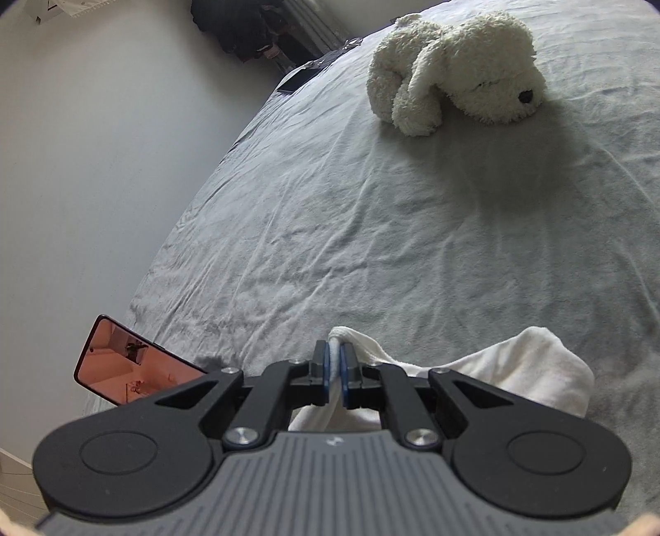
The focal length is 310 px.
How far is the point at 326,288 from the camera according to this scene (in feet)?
0.938

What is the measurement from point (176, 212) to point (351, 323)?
157.1 centimetres

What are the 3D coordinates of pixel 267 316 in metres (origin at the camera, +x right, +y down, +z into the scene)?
(-0.068, 0.045, 0.320)

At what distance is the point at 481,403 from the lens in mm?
68

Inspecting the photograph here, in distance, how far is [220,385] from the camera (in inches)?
3.01

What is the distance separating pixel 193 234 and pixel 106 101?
4.269ft

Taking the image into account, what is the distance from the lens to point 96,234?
115.0 centimetres

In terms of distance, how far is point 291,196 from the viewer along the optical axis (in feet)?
1.486

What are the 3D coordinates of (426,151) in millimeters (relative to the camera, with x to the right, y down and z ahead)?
(105, -135, 311)

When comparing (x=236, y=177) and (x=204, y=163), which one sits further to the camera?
(x=204, y=163)

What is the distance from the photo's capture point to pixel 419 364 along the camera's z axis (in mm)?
189

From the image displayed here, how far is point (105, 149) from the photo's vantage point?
1164 millimetres

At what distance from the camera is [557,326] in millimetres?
142

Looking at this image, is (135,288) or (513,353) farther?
(135,288)

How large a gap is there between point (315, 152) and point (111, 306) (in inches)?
51.00

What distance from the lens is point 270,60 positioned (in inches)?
80.57

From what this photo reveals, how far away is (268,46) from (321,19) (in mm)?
443

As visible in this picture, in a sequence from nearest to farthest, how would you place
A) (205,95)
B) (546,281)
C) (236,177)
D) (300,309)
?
(546,281) → (300,309) → (236,177) → (205,95)

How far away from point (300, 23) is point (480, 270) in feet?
7.966

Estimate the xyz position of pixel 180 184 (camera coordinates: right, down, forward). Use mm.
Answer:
(-846, -503, 1523)

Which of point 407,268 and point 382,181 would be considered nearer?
point 407,268

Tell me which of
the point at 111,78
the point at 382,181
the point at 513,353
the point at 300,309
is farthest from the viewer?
the point at 111,78

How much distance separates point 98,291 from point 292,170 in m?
1.239
